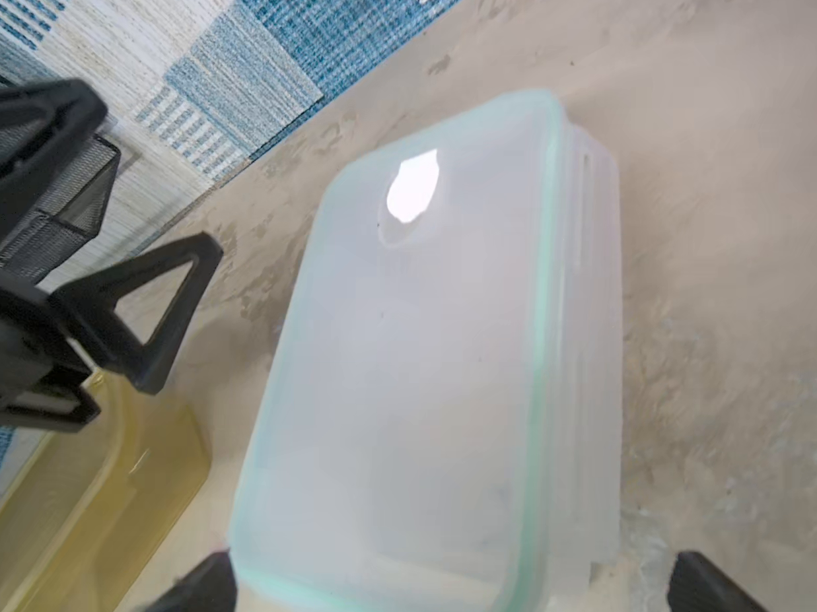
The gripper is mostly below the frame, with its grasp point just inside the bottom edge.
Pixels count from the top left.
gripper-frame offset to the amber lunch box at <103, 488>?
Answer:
You'd move 22.1 centimeters left, 11.8 centimeters down and 14.3 centimeters forward.
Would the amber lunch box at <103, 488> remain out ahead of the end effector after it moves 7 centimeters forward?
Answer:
yes
